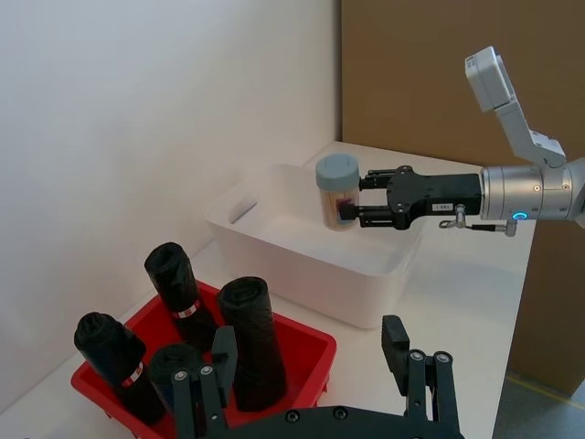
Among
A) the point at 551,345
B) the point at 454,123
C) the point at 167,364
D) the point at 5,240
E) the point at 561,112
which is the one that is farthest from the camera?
the point at 551,345

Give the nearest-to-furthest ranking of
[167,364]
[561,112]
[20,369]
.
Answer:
1. [167,364]
2. [20,369]
3. [561,112]

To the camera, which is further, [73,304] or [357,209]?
[73,304]

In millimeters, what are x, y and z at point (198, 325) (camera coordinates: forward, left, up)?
(432, 115, -132)

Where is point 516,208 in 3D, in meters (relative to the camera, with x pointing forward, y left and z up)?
(0.362, -0.226, 0.007)

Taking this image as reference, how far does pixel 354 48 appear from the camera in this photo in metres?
0.854

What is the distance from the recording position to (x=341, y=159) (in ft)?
1.387

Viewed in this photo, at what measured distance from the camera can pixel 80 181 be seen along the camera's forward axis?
1.452 feet

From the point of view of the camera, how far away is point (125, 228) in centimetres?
51.2

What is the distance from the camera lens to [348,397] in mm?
412

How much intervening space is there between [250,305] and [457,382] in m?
0.274

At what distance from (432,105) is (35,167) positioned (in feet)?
2.493

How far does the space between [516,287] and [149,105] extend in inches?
23.24

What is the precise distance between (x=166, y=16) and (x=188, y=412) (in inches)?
20.06

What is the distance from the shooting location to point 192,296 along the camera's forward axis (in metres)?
0.411

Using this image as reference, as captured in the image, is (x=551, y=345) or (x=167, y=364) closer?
(x=167, y=364)

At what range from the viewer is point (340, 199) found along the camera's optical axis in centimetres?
41.8

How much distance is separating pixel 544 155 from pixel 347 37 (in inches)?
25.28

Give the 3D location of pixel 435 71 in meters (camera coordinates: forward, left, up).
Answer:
(0.779, -0.308, 0.311)

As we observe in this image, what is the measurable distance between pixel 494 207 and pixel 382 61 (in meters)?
0.578

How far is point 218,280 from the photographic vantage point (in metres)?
0.590

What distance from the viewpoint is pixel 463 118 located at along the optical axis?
0.793 metres

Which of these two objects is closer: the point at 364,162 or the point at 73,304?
the point at 73,304
